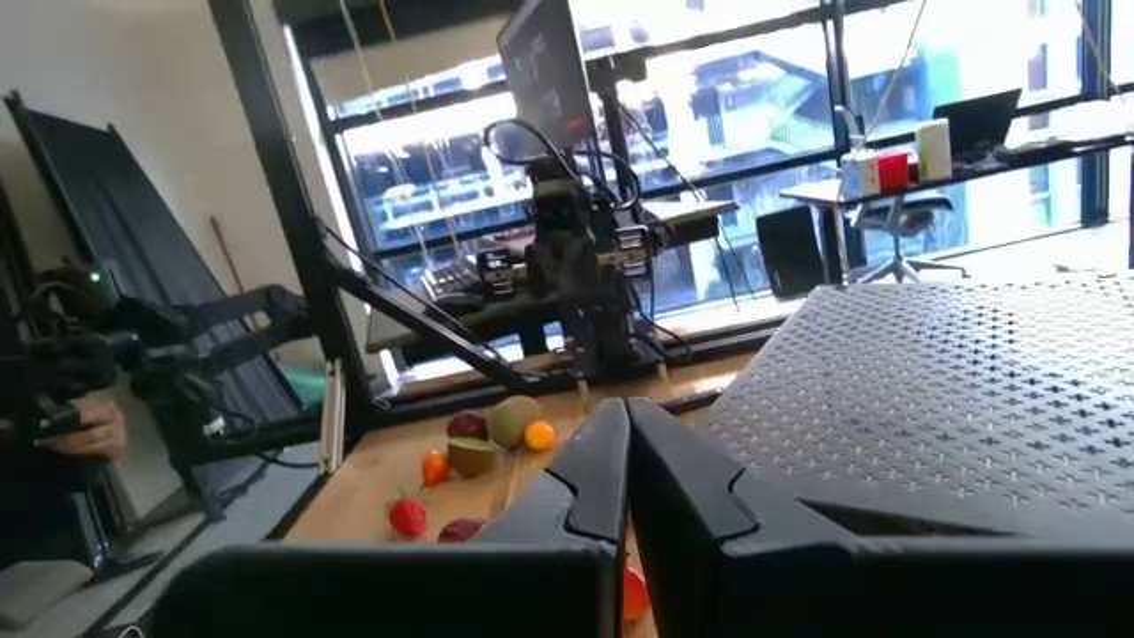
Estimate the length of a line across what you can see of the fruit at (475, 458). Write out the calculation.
Real size ≈ 4.8 cm
Edges: (449, 458), (495, 458)
Size in pixels = 495 − 449 = 46 px
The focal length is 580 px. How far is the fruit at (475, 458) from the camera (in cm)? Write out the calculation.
Depth = focal length × real size / size in pixels = 580 × 4.8 / 46 = 60.5 cm
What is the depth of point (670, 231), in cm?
113.7
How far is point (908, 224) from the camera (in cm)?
335.3
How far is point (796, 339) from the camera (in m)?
0.393
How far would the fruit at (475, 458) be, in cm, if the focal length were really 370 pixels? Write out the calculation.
Depth = focal length × real size / size in pixels = 370 × 4.8 / 46 = 38.6 cm
